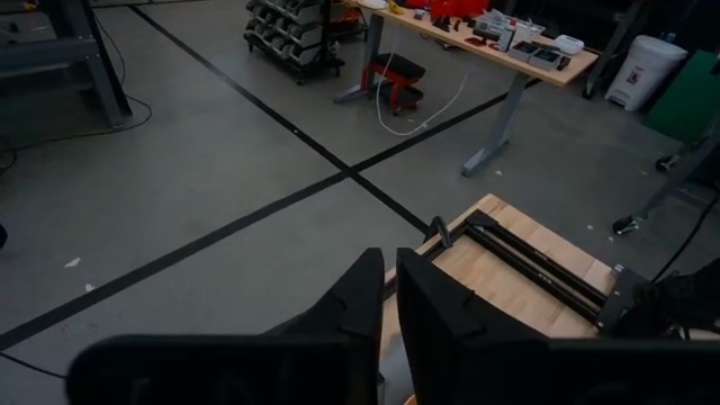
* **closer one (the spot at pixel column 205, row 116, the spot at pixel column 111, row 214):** spot at pixel column 111, row 214
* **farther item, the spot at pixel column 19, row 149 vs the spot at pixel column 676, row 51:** spot at pixel column 676, row 51
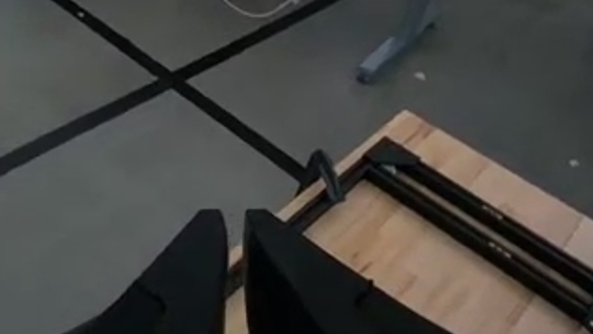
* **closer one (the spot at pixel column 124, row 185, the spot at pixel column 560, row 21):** spot at pixel column 124, row 185
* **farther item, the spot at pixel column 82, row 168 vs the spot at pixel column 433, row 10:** spot at pixel column 433, row 10
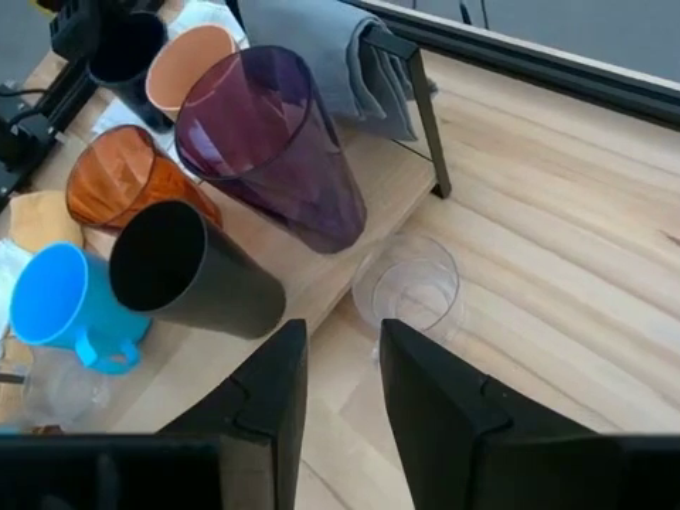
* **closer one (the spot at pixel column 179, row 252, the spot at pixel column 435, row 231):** spot at pixel column 179, row 252
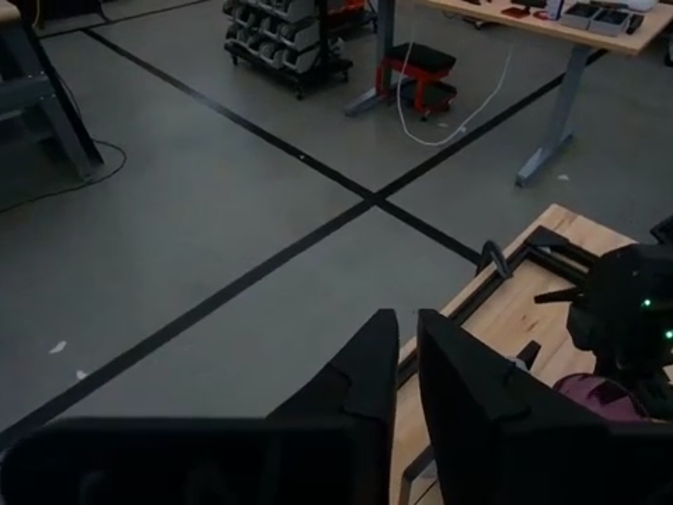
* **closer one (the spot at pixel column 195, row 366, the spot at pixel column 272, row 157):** spot at pixel column 195, row 366
